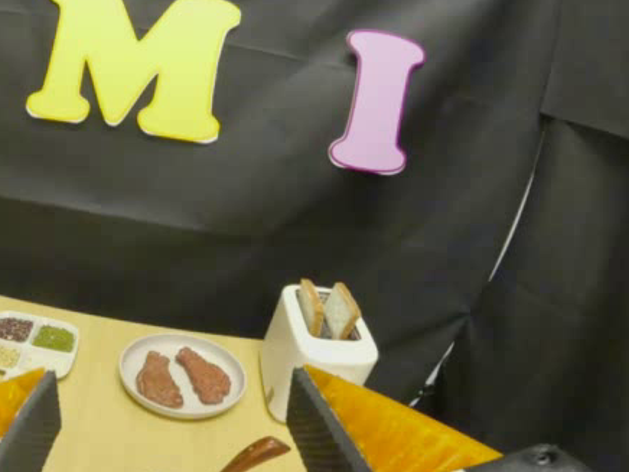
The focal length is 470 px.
Looking through the camera, the surface at 42,345 is about 0.614 m away.
Of the surface at 224,277 and the surface at 473,374, nearest the camera position is the surface at 224,277.
From the lens, the surface at 427,215 is about 0.999 m away.
Subtracting the depth of the surface at 303,316 from that of the surface at 326,22 gives 0.121 m.
Seen from the camera, the surface at 387,438 lies at a depth of 0.110 m.
